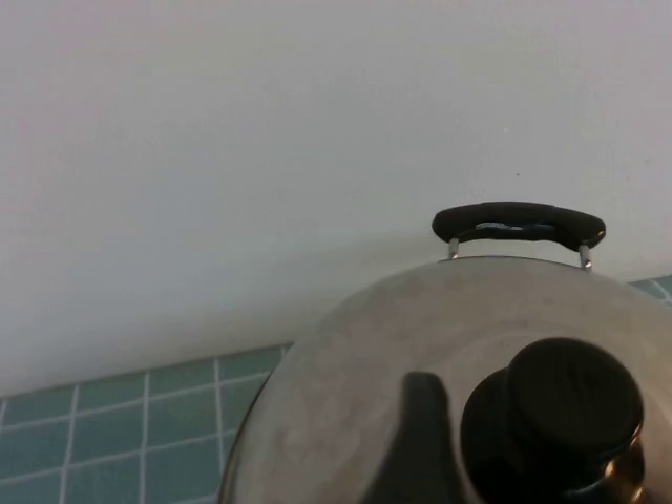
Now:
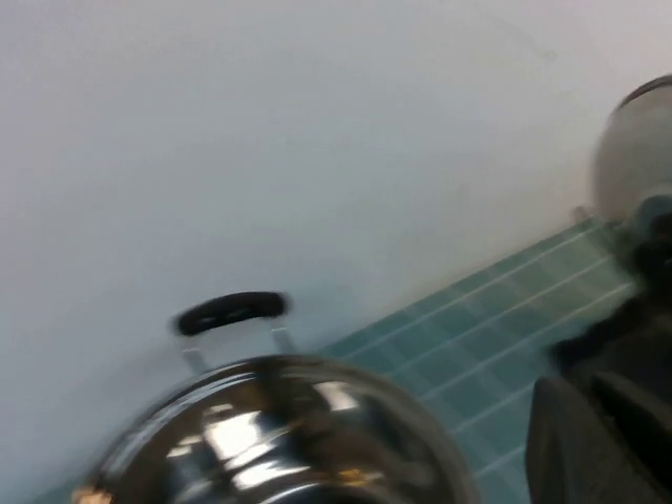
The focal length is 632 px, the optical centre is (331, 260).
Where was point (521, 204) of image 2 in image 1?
out of view
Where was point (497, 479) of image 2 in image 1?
out of view
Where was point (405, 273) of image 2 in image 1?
out of view
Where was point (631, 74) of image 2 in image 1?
out of view
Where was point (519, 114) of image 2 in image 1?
out of view
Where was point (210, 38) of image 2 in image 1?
out of view
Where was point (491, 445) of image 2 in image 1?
out of view
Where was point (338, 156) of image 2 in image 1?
out of view
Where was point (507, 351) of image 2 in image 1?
out of view
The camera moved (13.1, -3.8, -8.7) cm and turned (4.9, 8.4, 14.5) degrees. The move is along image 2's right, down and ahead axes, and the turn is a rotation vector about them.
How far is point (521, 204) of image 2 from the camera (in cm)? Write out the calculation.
In image 1: out of view, so can't triangulate
Depth ≈ 64.7 cm
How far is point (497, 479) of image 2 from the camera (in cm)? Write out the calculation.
In image 1: out of view, so can't triangulate
Depth ≈ 47.7 cm
